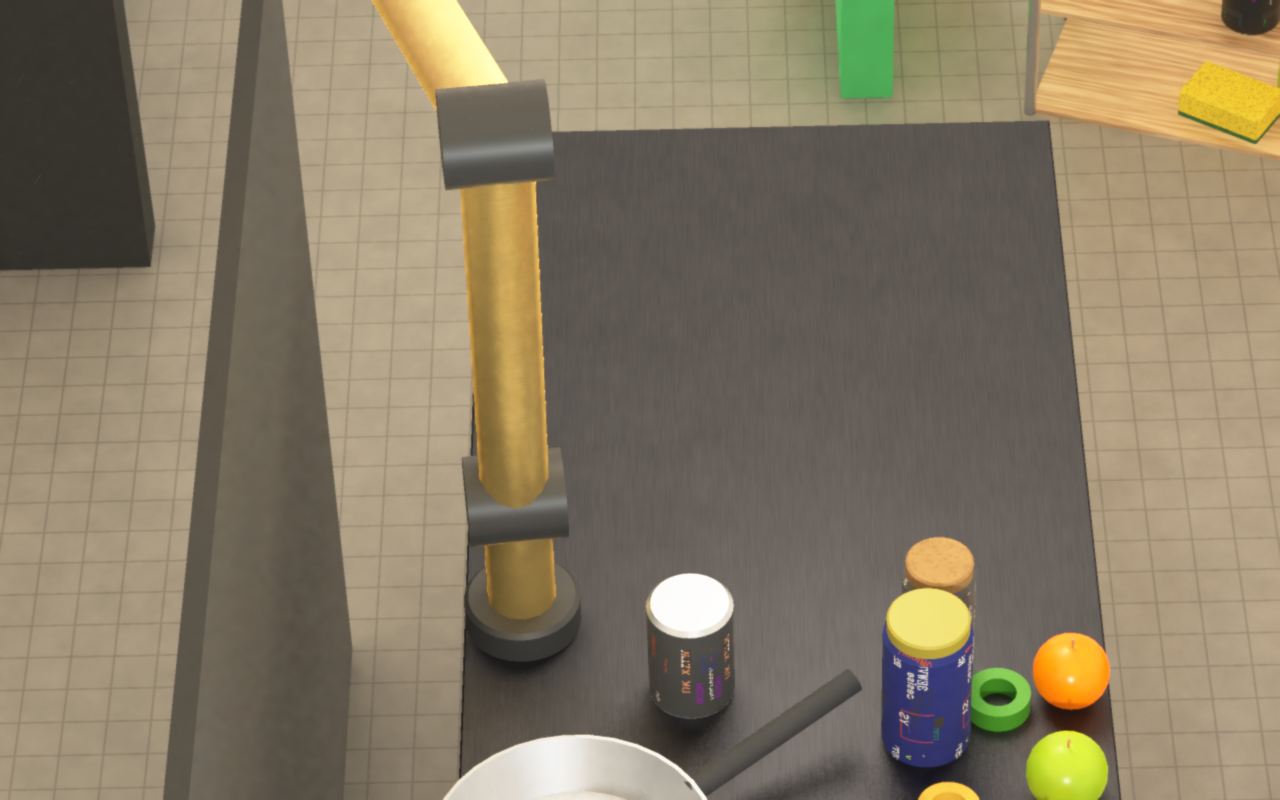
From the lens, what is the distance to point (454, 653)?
4862 mm

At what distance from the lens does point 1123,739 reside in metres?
4.745

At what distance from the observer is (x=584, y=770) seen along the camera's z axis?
3708mm

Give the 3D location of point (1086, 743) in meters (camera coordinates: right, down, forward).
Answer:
(0.372, 0.286, 3.662)

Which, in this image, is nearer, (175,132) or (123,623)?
(123,623)

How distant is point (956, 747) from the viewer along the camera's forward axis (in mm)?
3715

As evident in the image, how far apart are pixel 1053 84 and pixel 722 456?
164.4 cm

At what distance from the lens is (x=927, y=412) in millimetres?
4034

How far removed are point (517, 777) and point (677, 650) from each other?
17.2 cm

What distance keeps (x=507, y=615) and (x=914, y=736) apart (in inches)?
14.90

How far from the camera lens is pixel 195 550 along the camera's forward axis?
3.549 meters

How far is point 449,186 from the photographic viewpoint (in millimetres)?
3361

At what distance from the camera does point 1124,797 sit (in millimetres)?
4686

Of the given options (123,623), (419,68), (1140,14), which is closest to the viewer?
(419,68)

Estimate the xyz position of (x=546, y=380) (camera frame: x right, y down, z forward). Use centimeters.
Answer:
(-8.7, -1.8, 407.9)

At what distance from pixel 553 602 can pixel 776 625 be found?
0.197m

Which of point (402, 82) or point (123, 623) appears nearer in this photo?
point (123, 623)

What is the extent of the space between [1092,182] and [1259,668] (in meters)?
0.817

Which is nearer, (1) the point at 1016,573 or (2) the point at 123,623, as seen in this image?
(1) the point at 1016,573

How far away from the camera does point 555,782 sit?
3710mm

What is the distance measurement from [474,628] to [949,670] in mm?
440

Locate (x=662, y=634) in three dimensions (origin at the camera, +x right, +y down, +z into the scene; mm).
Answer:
(19, 198, 3706)

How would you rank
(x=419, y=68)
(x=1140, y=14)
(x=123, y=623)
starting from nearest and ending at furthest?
(x=419, y=68)
(x=123, y=623)
(x=1140, y=14)
